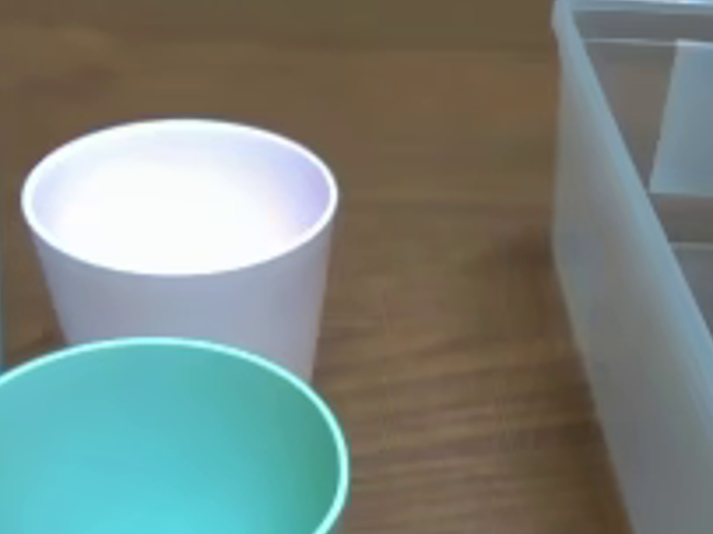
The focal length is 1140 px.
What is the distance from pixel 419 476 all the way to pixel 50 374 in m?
0.129

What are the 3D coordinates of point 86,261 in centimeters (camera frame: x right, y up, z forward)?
(-6.0, 0.0, 28.5)

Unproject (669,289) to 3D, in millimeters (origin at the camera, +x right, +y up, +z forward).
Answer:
(75, -5, 268)

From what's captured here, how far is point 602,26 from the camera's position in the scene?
40.4 cm

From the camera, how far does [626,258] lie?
0.308m

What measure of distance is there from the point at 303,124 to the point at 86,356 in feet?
0.977

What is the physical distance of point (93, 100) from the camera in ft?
1.796

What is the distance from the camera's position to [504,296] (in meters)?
0.425

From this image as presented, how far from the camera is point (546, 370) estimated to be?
38.8 cm

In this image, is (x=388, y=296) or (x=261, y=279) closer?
(x=261, y=279)

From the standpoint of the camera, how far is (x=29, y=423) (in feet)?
0.822

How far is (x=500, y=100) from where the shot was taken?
1.870ft

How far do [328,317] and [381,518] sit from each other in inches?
3.95

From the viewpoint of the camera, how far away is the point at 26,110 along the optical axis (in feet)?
1.754

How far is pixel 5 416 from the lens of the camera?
245 mm

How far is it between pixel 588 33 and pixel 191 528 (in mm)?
225

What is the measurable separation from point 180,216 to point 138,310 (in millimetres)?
62

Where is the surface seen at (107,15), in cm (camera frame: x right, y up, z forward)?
(-11.5, 11.9, 61.0)

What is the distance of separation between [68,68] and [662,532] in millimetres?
384
